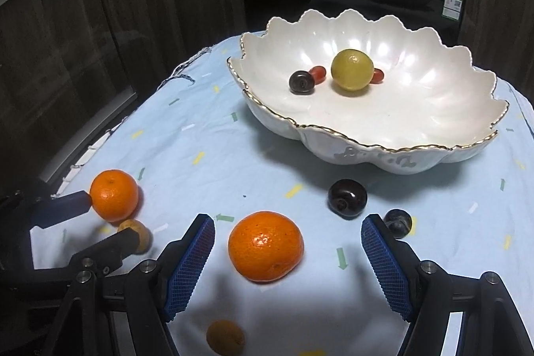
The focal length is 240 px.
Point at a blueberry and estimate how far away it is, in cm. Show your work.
Location: (300, 81)
Endpoints: (288, 82), (314, 82)
Span in the image = 314 − 288 = 26 px
Actual span ≈ 2.7 cm
Distance from the camera = focal length × actual span ÷ span in the image = 240 × 2.7 ÷ 26 = 24.9 cm
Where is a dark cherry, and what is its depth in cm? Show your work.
Location: (347, 195)
Endpoints: (338, 214), (355, 181)
Span in the image = √((355 − 338)² + (214 − 181)²) = 37 px
Actual span ≈ 2.6 cm
Distance from the camera = focal length × actual span ÷ span in the image = 240 × 2.6 ÷ 37 = 16.9 cm
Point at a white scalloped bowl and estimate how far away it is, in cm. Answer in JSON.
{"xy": [434, 110], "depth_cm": 23.3}
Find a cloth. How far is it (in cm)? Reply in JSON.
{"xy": [322, 328], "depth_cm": 11.3}
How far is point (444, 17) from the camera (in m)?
0.409
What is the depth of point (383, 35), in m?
0.300
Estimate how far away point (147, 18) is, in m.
0.399
